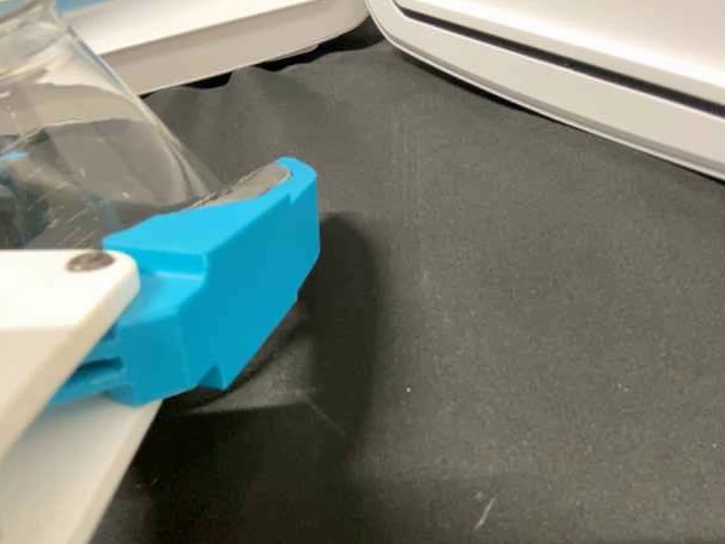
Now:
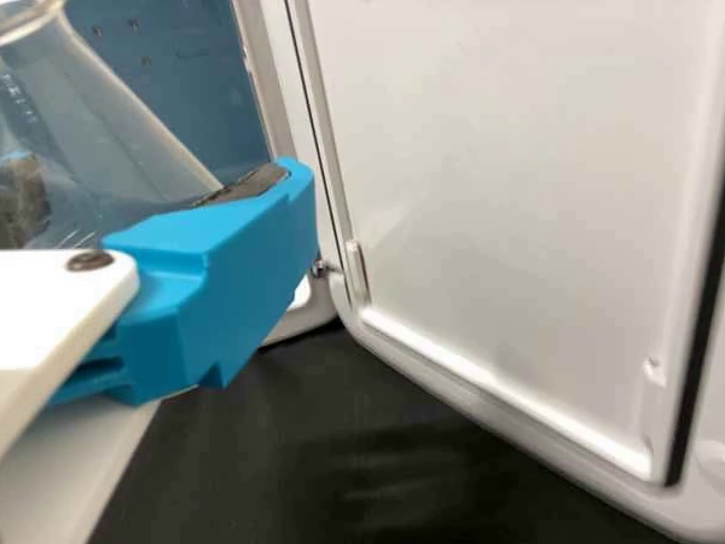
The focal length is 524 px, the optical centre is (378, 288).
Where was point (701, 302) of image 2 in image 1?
out of view
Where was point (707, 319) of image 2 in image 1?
out of view
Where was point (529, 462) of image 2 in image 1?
[633, 161]
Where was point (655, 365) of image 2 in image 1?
out of view
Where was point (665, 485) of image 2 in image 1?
out of view
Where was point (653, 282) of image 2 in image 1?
out of view
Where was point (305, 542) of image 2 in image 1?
[334, 254]
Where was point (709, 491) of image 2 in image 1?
out of view
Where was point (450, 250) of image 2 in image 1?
out of view
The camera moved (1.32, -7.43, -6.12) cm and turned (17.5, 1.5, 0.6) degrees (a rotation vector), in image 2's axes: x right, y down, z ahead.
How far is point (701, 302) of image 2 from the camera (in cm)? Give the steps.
Match in image 1: out of view, so can't triangulate
Depth ≈ 16.4 cm
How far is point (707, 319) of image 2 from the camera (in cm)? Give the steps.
Match in image 1: out of view, so can't triangulate
Depth ≈ 16.5 cm
